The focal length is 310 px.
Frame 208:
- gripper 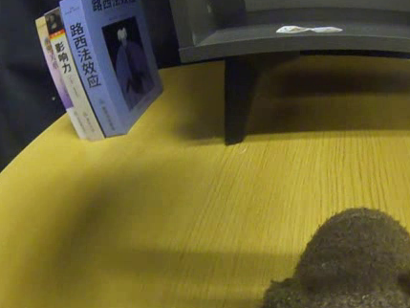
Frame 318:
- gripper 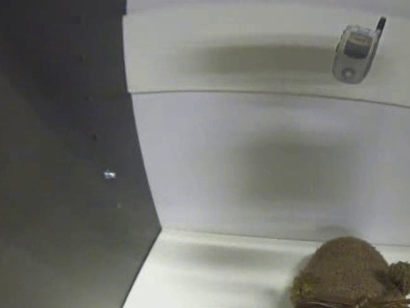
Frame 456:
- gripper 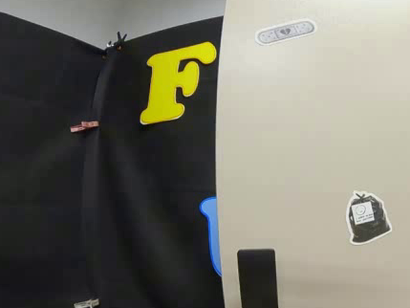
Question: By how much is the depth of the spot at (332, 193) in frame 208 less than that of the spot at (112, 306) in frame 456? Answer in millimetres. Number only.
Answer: 680

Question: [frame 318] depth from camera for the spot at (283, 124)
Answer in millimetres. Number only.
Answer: 216

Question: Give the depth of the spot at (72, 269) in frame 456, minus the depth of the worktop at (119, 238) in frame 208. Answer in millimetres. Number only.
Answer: 644

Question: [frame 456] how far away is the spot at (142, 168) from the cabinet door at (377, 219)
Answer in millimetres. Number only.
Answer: 841

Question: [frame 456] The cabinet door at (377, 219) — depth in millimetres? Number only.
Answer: 223

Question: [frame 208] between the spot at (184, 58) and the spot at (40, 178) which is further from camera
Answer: spot at (40, 178)

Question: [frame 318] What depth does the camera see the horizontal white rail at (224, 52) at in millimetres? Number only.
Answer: 203

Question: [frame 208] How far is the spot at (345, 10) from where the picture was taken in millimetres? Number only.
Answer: 385

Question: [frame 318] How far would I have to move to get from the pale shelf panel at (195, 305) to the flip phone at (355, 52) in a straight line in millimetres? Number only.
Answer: 237

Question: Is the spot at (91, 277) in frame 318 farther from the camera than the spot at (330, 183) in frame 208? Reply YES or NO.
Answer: NO.

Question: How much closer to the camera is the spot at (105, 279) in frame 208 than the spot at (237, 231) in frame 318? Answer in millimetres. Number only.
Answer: 69

